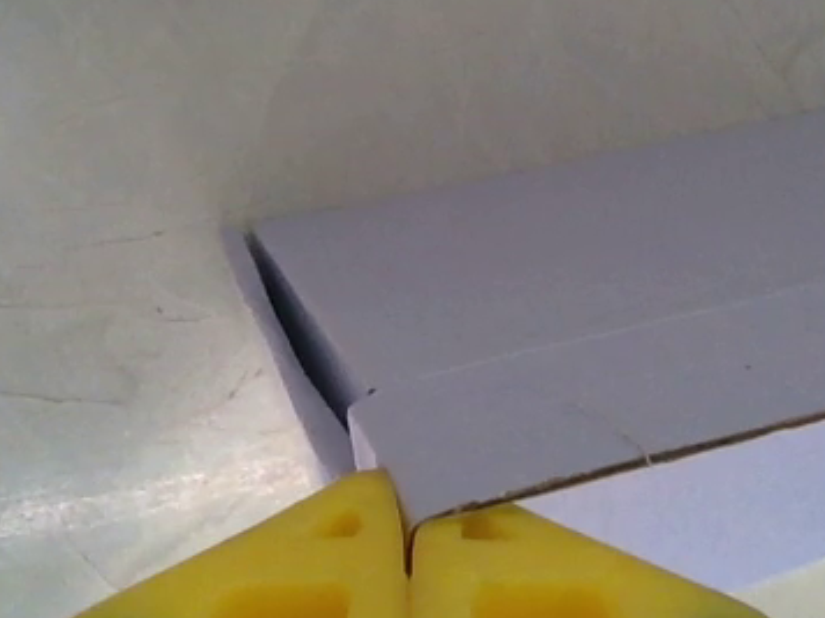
how much left or right till im lined up with the box located at (612, 352)
[centimetres] Number only. Count right as positive. 2.6
Report the distance the box located at (612, 352) lies ahead of the fingertips along the gripper's heading. [centimetres] Number only. 2.8
